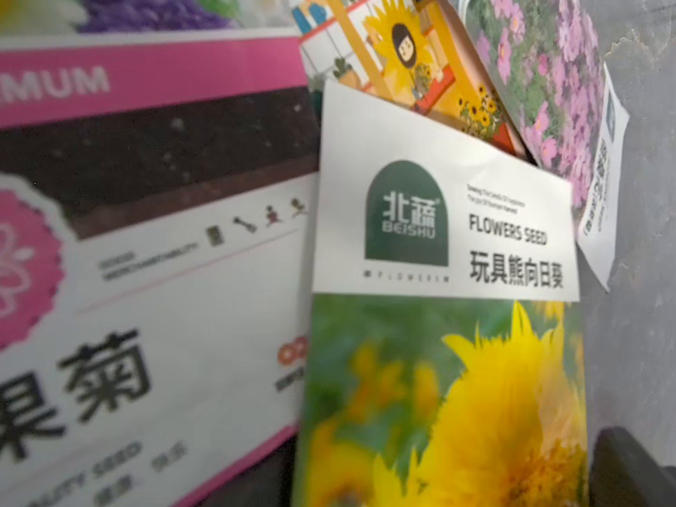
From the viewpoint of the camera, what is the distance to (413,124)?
4.54 inches

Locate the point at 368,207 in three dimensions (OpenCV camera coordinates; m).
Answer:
(0.007, -0.010, 0.104)

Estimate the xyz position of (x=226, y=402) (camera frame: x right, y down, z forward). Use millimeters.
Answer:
(-18, 24, 91)

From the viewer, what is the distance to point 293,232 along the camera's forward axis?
9.8 centimetres

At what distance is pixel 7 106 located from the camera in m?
0.073

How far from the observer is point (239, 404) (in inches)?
3.64

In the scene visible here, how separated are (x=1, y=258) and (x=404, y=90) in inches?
3.46

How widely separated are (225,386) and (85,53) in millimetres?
55

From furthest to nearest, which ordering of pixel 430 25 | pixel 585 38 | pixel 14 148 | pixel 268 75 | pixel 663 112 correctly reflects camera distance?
pixel 663 112 → pixel 585 38 → pixel 430 25 → pixel 268 75 → pixel 14 148

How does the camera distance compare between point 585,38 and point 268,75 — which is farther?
point 585,38

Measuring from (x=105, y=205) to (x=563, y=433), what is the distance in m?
0.116

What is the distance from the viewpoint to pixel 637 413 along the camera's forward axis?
270mm

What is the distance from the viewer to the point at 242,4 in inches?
3.60

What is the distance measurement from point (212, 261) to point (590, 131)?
193 millimetres

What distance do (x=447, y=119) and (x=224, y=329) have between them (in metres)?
0.083

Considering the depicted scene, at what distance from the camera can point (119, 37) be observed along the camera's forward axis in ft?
0.262

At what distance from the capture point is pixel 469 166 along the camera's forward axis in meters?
0.124

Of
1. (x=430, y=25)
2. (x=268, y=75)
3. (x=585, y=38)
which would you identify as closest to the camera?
(x=268, y=75)

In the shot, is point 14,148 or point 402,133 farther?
point 402,133

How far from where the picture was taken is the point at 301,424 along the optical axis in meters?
0.095

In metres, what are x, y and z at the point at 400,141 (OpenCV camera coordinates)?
(0.016, -0.026, 0.112)

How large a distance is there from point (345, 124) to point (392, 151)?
0.013 meters
